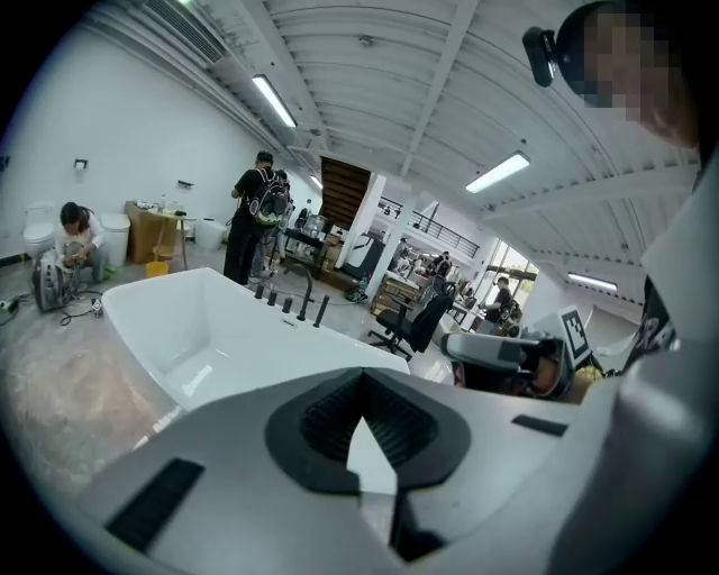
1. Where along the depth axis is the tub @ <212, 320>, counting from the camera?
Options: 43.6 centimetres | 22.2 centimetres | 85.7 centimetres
85.7 centimetres
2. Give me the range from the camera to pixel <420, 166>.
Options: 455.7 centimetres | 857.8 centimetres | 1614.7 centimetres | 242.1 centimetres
242.1 centimetres
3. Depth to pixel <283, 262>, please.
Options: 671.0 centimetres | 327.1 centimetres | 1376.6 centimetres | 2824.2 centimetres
327.1 centimetres
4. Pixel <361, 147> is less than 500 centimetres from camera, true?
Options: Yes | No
Yes
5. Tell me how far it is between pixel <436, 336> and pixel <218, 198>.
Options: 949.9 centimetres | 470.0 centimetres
470.0 centimetres
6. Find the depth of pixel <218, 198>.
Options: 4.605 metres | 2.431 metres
2.431 metres
